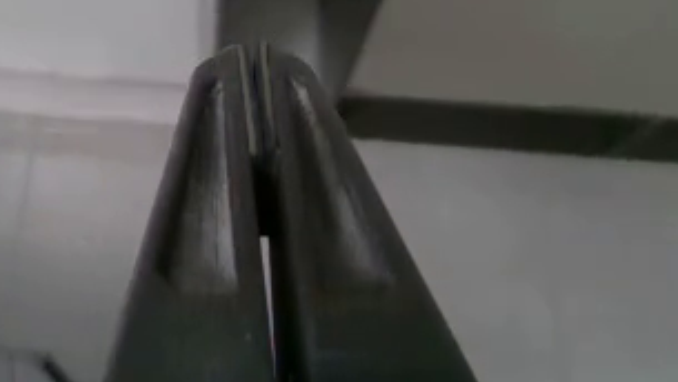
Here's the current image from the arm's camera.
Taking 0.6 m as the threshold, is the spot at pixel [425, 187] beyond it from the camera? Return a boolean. true
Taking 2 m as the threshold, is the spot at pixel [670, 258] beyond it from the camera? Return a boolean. false
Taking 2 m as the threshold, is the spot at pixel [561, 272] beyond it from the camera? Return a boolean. false
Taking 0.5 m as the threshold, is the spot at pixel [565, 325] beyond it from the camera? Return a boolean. true
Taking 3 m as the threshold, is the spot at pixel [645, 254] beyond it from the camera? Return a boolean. false
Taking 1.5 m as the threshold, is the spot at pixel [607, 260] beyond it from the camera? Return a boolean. false
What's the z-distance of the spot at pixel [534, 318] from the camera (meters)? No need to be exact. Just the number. 1.2
